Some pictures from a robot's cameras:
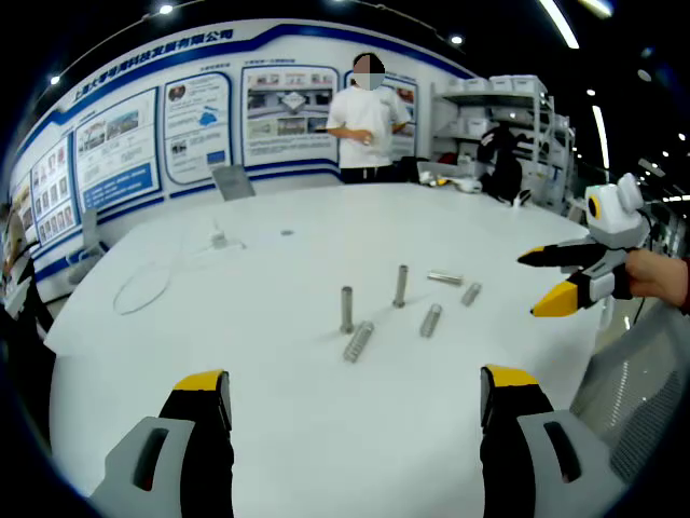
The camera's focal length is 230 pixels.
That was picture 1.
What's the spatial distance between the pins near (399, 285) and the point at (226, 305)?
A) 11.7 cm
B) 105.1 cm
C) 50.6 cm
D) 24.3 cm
D) 24.3 cm
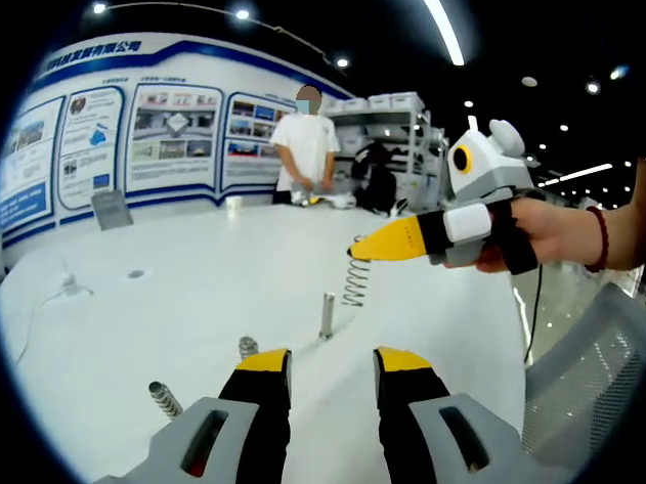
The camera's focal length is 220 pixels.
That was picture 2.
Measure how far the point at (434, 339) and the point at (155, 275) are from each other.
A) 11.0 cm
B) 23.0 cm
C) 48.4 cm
C) 48.4 cm
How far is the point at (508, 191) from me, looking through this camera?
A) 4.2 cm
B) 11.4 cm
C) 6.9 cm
B) 11.4 cm
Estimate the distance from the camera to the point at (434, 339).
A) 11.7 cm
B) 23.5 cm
B) 23.5 cm
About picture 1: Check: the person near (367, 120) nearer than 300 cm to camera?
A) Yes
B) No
A) Yes
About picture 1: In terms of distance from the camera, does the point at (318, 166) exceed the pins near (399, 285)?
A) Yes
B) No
A) Yes
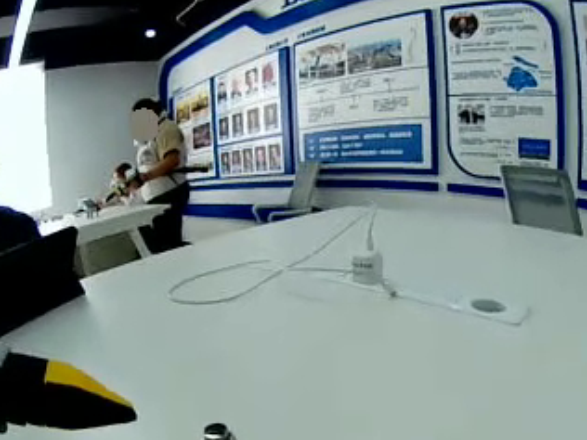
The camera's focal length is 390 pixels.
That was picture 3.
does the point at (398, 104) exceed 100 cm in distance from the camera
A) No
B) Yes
B) Yes
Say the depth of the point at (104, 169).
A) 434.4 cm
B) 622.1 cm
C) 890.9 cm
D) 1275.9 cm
A) 434.4 cm
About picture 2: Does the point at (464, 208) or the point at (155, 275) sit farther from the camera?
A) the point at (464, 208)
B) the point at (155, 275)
B) the point at (155, 275)
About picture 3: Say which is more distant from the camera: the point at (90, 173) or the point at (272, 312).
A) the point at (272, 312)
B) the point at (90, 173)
B) the point at (90, 173)
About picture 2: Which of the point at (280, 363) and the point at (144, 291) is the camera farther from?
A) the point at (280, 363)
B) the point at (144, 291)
B) the point at (144, 291)
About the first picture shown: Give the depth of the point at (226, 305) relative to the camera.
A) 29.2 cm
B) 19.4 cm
A) 29.2 cm
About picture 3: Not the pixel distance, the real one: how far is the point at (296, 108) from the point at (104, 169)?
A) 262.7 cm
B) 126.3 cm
A) 262.7 cm
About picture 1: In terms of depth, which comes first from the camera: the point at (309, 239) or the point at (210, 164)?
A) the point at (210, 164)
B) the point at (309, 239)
B) the point at (309, 239)
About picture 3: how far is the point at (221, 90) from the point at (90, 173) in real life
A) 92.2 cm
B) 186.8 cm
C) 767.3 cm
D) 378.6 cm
B) 186.8 cm
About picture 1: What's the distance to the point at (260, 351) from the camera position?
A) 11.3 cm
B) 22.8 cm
B) 22.8 cm
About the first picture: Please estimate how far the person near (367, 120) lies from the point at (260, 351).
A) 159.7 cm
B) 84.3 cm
A) 159.7 cm
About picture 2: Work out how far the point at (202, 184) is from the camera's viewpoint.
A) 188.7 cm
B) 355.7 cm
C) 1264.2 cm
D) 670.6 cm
A) 188.7 cm
